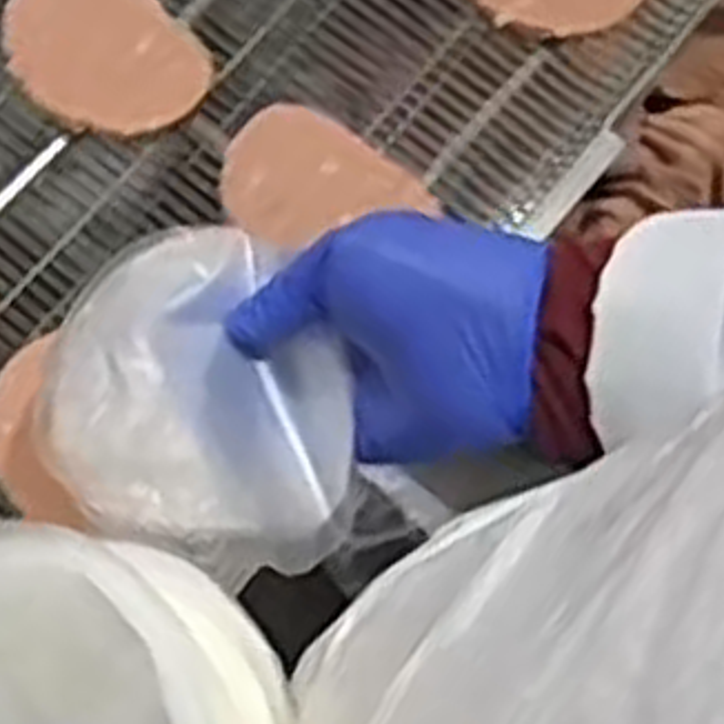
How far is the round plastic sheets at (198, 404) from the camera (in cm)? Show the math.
Edges: (207, 226), (209, 572)
Real size ~ 12.0 cm
Apparent size = sqrt((209 - 207)**2 + (572 - 226)**2) = 346 px
Focal length ~ 1580 px
Depth = focal length * real size / apparent size = 1580 * 12.0 / 346 = 54.8 cm
